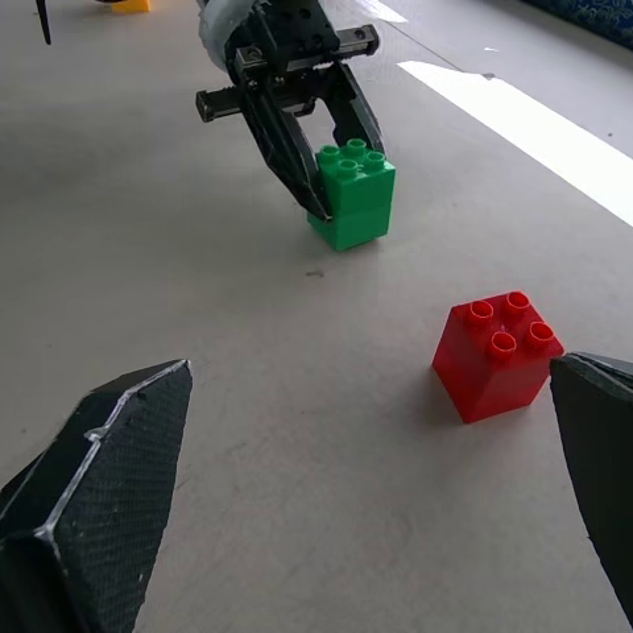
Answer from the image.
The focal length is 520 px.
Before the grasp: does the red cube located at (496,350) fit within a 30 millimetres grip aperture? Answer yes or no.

No.

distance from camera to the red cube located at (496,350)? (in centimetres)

17.6

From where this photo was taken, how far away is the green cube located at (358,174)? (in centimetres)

23.8

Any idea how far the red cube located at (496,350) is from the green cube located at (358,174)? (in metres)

0.108

